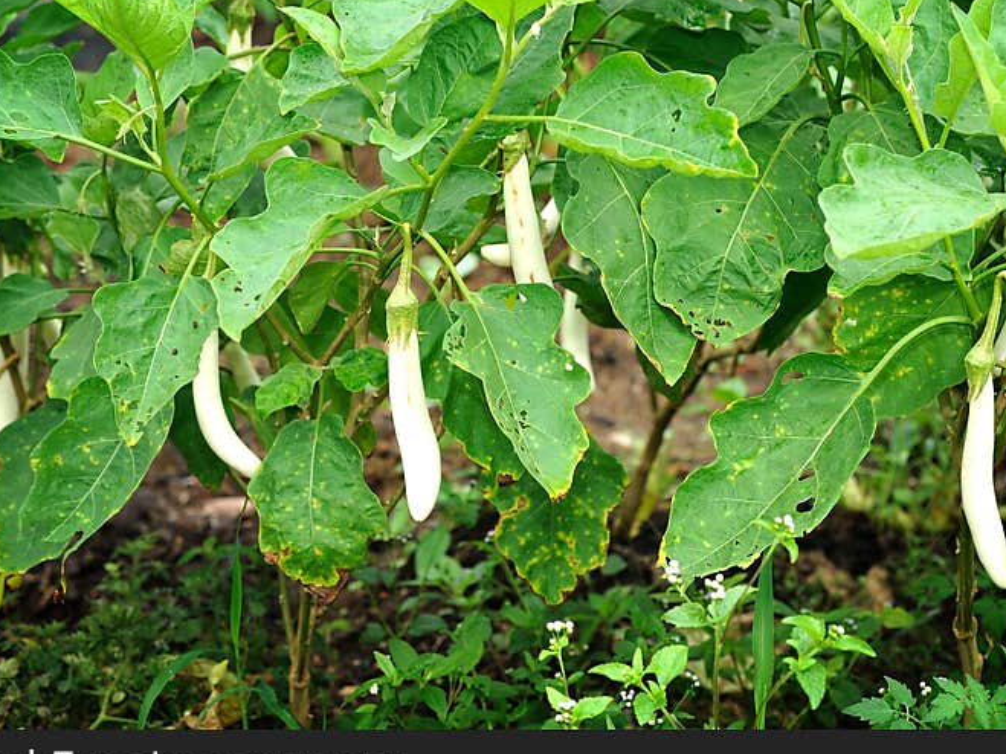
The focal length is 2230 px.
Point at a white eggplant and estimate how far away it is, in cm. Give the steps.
Pixel: (983, 487)
Edge pixels: (988, 374), (997, 585)
Size in the image = sqrt((997 - 988)**2 + (585 - 374)**2) = 211 px
True size ~ 14.5 cm
Depth = focal length * true size / size in the image = 2230 * 14.5 / 211 = 153.2 cm
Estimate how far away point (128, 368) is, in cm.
155.9
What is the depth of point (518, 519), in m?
1.80
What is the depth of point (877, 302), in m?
1.63
